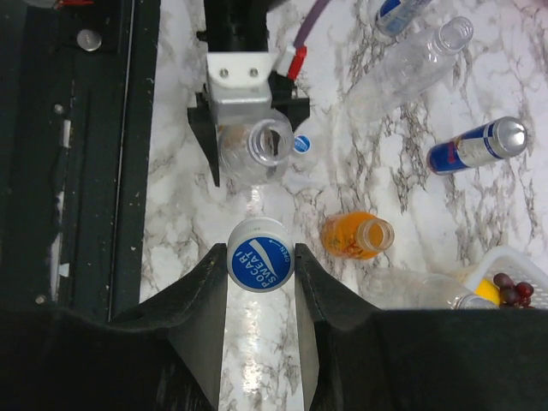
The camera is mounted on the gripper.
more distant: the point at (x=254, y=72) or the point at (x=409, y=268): The point at (x=409, y=268)
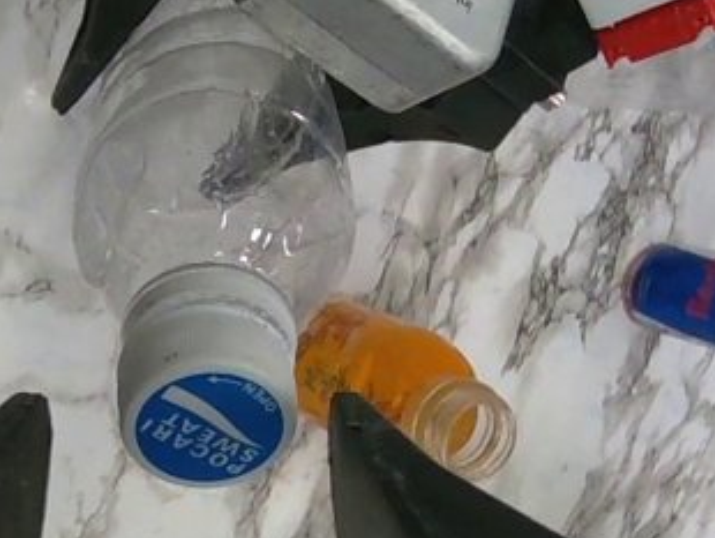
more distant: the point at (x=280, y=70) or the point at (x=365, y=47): The point at (x=280, y=70)
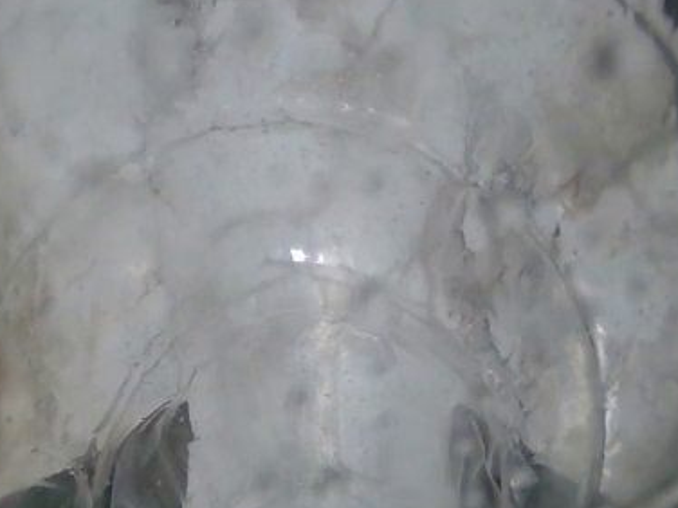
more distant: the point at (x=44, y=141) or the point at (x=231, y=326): The point at (x=44, y=141)
